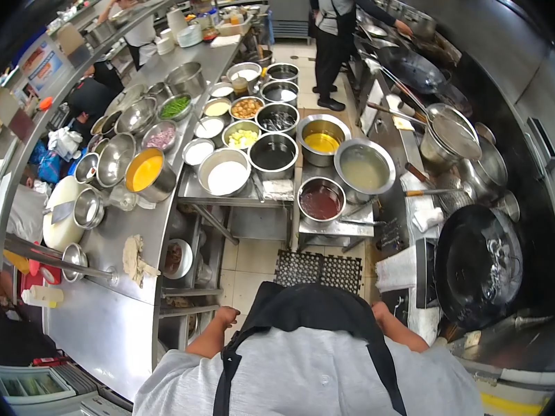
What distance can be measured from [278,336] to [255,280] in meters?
1.133

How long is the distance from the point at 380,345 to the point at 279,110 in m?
0.782

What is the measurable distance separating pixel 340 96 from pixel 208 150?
1729 millimetres

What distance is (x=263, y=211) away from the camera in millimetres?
1299

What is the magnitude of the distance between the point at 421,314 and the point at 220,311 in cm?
67.9

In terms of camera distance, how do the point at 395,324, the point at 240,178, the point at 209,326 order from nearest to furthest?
the point at 395,324 → the point at 209,326 → the point at 240,178

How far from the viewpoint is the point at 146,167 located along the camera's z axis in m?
0.683

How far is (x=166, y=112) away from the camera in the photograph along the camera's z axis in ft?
2.491

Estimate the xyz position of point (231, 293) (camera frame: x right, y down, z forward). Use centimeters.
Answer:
(-31.2, 57.5, 133.7)

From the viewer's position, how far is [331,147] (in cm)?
109.0

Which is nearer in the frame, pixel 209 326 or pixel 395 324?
pixel 395 324

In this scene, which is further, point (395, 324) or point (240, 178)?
point (240, 178)

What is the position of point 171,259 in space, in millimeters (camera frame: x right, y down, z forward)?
(-474, 226, 853)

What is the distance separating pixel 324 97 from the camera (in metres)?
1.867

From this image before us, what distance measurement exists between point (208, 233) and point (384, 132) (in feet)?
4.004

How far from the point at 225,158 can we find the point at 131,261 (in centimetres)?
47.4

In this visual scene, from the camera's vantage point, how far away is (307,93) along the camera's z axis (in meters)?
1.938

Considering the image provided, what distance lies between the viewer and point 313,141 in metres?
1.072

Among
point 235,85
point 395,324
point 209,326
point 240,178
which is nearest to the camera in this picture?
point 395,324

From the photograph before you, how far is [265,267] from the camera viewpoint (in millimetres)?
1363

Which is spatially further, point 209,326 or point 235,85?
point 235,85

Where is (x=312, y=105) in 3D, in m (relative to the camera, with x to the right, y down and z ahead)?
(0.340, -1.013, 1.924)

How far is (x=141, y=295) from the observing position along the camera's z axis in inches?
22.07
